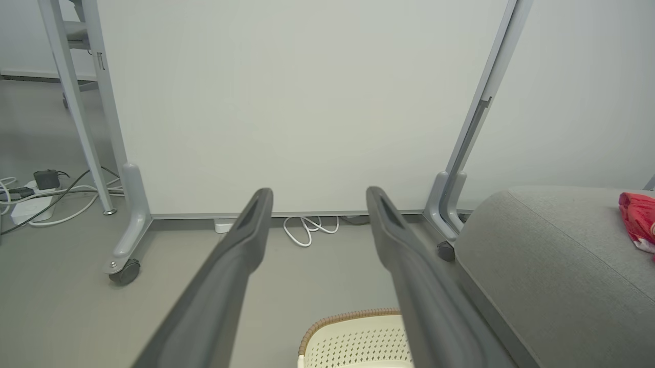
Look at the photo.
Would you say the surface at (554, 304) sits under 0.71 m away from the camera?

yes

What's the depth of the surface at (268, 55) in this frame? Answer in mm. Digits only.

595

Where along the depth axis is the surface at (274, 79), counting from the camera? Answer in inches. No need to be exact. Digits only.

25

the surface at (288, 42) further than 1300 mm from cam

no

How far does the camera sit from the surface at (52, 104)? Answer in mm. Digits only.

1621

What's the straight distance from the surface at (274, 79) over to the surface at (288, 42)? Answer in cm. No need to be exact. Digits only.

9

